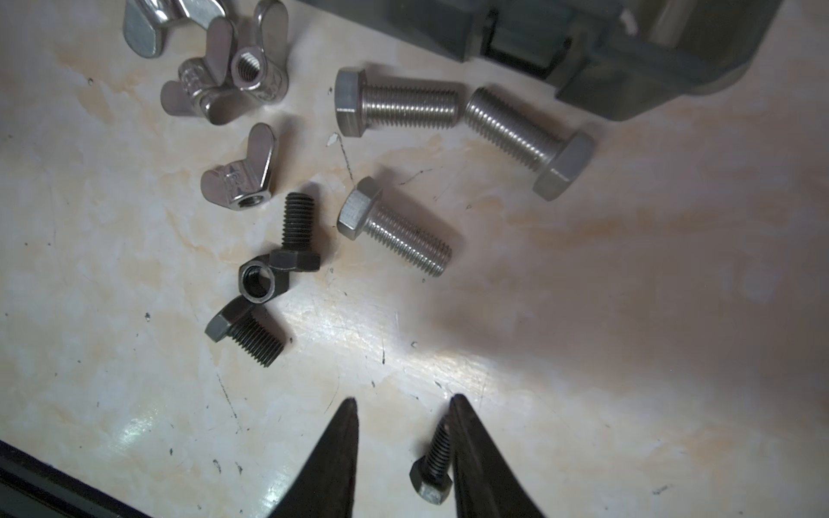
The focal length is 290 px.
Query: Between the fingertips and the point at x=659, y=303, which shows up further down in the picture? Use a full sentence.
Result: In the picture, the fingertips appear further down.
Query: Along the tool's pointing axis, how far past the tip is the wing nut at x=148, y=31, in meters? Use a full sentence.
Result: Depth-wise, along the approach, the wing nut at x=148, y=31 lies in front of the fingers by 0.108 m.
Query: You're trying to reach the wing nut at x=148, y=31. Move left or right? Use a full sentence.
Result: Relative to the gripper, the wing nut at x=148, y=31 is on the left.
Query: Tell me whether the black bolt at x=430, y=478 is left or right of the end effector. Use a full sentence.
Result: To bring the tool in line with the black bolt at x=430, y=478, nudge it right.
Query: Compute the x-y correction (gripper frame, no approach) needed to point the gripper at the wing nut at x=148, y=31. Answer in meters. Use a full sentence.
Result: To center the wing nut at x=148, y=31 on the tool axis, the gripper moves 0.128 m left and 0.115 m up.
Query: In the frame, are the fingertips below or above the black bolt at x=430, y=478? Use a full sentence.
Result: In the frame, the fingertips are above the black bolt at x=430, y=478.
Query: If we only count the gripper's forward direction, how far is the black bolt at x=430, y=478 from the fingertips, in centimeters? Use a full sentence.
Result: Looking down the gripper's axis, the fingertips are behind the black bolt at x=430, y=478 by 1.5 cm.
